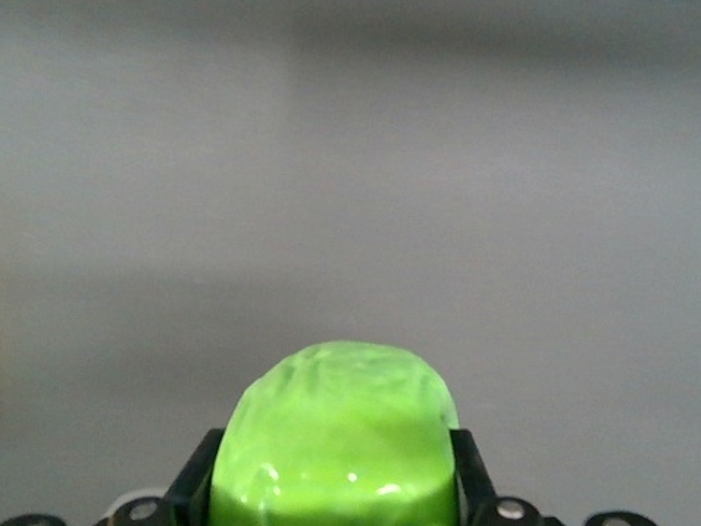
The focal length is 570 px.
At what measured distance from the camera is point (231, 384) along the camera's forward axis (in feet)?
1.785

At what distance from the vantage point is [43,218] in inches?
20.62

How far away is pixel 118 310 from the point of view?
0.536 metres

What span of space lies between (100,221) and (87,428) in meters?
0.205

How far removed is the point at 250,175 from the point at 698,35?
405 mm

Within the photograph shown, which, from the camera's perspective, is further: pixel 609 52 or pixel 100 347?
pixel 100 347

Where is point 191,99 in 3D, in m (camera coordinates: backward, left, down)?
(-0.500, 0.139, -0.143)

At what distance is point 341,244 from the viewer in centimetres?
51.7

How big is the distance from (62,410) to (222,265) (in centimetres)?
21.8

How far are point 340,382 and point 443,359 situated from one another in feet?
1.319

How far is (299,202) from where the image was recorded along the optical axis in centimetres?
51.2

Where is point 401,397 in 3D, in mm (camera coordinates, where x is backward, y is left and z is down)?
(-141, -13, 33)

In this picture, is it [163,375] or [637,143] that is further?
[163,375]

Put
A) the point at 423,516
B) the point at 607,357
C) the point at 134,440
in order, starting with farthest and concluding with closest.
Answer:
the point at 134,440
the point at 607,357
the point at 423,516

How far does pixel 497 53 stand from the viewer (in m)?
0.484

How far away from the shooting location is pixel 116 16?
49.1 cm

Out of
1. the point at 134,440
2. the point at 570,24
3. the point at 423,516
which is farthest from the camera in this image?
the point at 134,440

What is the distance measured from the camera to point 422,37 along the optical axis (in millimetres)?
484

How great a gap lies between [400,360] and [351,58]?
1.274ft

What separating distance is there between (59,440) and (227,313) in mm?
215

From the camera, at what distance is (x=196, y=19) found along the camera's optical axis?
48.9 centimetres

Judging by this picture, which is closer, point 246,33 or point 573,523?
point 246,33

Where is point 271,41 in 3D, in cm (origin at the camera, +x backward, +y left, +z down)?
(-49.0, 6.8, -19.0)
